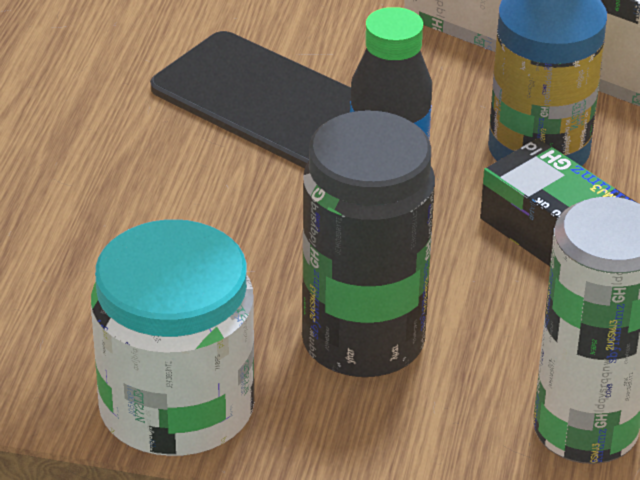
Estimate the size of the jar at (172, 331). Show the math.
Physical size: about 11.6 cm
Endpoints: (172, 219), (172, 455)
Size in the image = 455 - 219 = 236 px
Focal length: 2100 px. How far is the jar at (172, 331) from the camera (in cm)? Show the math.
Depth = focal length * physical size / size in the image = 2100 * 11.6 / 236 = 103.2 cm
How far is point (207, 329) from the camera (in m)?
0.989
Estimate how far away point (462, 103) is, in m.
1.265
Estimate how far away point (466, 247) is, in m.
1.164
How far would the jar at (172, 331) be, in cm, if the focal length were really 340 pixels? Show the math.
Depth = focal length * physical size / size in the image = 340 * 11.6 / 236 = 16.7 cm
